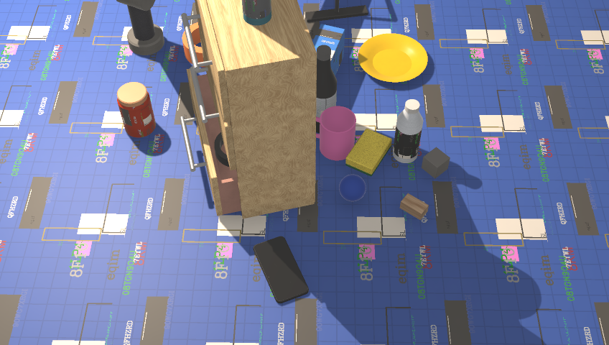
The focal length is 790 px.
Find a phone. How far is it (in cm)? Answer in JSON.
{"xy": [281, 269], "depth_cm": 158.4}
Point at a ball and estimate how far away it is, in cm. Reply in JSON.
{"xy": [352, 187], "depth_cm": 165.3}
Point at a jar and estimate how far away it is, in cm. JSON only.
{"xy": [136, 109], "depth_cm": 172.7}
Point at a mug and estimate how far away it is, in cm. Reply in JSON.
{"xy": [336, 141], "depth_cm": 171.1}
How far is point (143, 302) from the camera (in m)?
1.549
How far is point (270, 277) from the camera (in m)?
1.574
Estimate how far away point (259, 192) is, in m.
1.613
